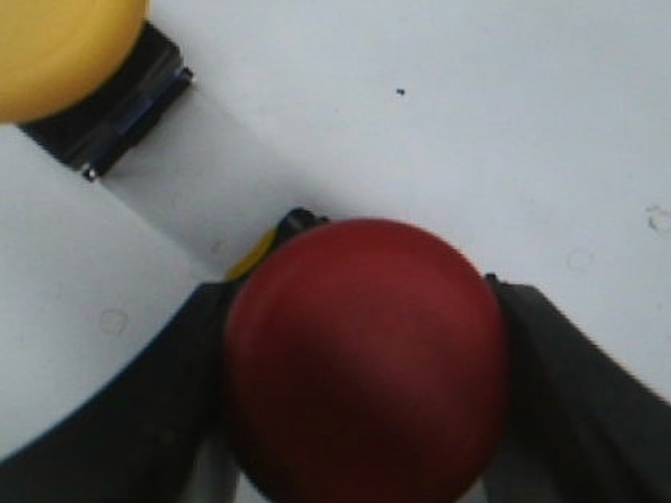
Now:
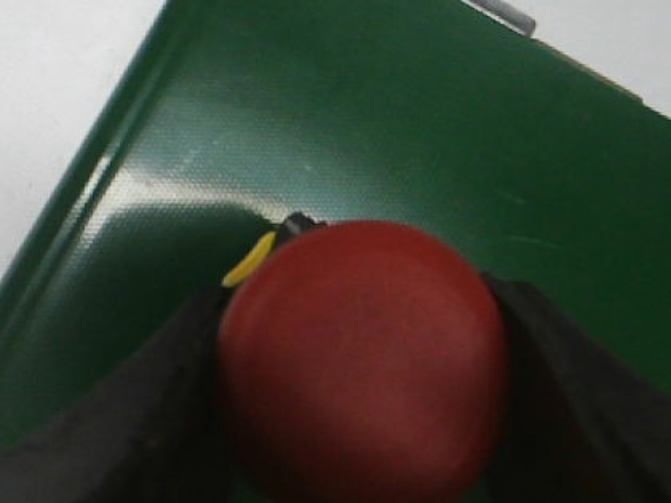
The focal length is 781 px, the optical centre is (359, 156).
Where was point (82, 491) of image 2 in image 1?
on the gripper
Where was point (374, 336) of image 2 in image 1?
moved
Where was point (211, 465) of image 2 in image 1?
on the gripper
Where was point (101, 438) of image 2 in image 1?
on the gripper
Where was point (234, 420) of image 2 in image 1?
on the gripper
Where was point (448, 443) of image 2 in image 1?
moved
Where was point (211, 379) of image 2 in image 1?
on the gripper
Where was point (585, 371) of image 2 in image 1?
on the gripper
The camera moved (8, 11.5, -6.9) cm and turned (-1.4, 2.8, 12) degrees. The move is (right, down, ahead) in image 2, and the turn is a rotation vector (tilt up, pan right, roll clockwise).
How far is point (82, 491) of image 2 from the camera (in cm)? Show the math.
Same point in image 1: it moves with the camera, so can't triangulate
Depth ≈ 6.6 cm
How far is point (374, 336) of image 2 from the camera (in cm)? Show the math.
Same point in image 1: it moved, so can't triangulate
Depth ≈ 10.1 cm
